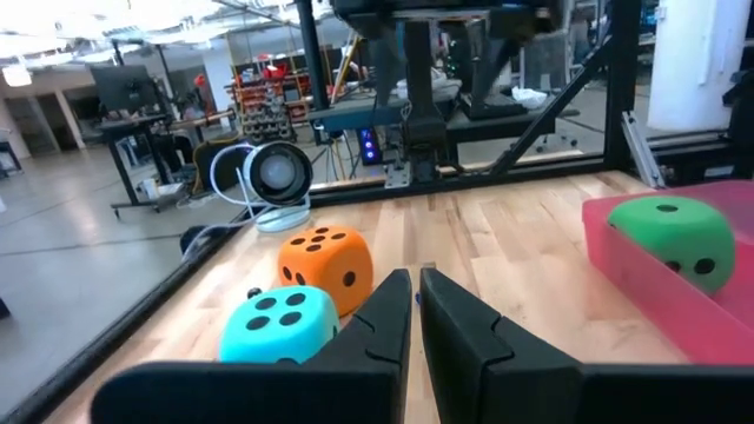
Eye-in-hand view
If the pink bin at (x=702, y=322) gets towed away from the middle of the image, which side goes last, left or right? left
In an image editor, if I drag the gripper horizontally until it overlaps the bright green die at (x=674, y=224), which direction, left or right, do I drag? right
